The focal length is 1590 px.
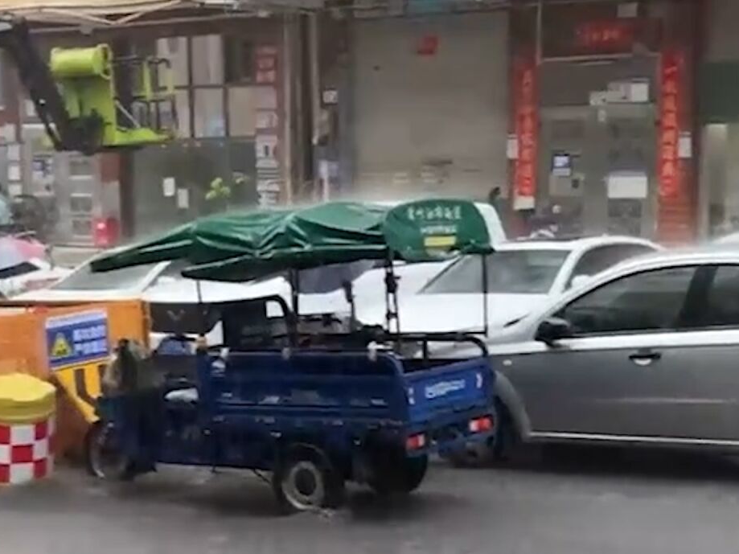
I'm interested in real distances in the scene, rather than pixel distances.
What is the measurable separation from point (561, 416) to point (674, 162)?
41.9 ft

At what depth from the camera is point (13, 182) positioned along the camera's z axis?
2837 cm

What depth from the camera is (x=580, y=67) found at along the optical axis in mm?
23206

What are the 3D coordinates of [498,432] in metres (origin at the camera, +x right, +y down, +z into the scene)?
(0.86, 1.04, 10.67)

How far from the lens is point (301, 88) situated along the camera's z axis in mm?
25300

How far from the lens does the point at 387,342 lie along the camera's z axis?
10.1 m

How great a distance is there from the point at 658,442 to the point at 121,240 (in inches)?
717

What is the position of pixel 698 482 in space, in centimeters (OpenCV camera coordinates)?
(207, 129, 1006)

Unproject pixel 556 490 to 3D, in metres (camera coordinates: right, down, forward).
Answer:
(1.17, 1.34, 10.05)

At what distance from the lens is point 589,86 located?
2314 centimetres

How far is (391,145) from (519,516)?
16.0m

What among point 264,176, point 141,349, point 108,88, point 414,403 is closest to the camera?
point 414,403

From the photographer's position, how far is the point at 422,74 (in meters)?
24.4

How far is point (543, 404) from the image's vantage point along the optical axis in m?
10.5

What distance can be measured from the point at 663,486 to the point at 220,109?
56.7ft

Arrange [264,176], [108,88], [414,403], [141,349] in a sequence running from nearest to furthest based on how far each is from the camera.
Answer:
1. [414,403]
2. [141,349]
3. [108,88]
4. [264,176]

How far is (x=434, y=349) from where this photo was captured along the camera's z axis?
34.8ft

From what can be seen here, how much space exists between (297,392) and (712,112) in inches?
561

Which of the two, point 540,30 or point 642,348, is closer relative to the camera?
point 642,348

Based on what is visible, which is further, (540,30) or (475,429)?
(540,30)

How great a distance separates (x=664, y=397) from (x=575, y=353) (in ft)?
2.27

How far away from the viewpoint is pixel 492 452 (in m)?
10.9

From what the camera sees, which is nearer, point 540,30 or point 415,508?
point 415,508
